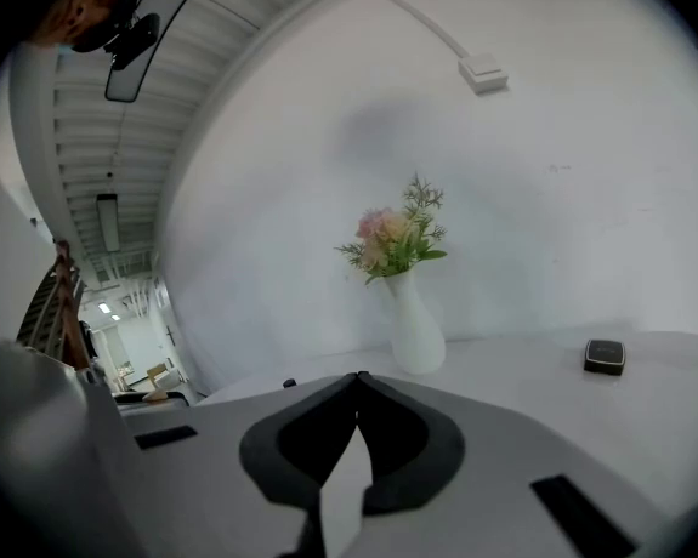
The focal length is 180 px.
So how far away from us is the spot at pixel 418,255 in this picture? ~26.0 cm
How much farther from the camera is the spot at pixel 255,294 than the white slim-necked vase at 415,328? ~42.1 cm
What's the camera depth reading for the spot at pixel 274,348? ~73.1 cm
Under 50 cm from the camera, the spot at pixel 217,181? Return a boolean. false
